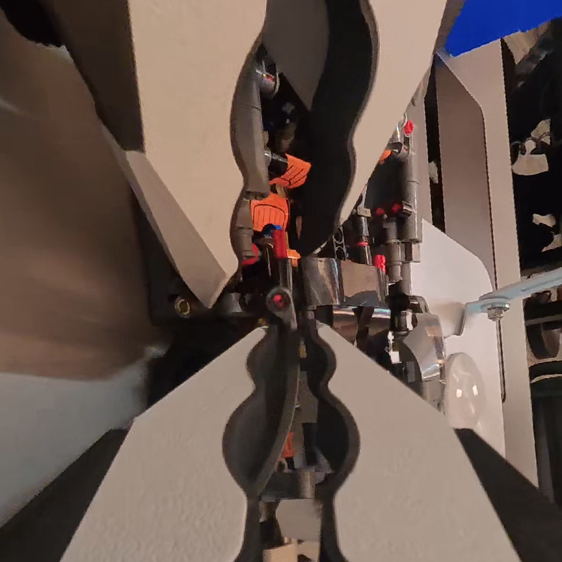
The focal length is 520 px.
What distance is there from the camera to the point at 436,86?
412 millimetres

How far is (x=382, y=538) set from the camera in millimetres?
68

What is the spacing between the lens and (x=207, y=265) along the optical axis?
5.33 inches

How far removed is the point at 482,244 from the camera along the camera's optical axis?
1.409 feet

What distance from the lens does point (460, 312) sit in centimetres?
35.8

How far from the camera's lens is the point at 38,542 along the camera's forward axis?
0.07m

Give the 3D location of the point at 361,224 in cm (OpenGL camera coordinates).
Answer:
(3.2, 1.9, -20.8)

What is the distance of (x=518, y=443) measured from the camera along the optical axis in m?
0.41

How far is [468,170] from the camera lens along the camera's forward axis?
1.419 ft

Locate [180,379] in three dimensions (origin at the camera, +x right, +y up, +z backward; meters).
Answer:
(-0.032, -0.033, -0.168)

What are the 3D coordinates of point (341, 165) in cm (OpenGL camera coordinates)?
(1.6, 2.8, -14.5)

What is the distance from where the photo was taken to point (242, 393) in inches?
3.97
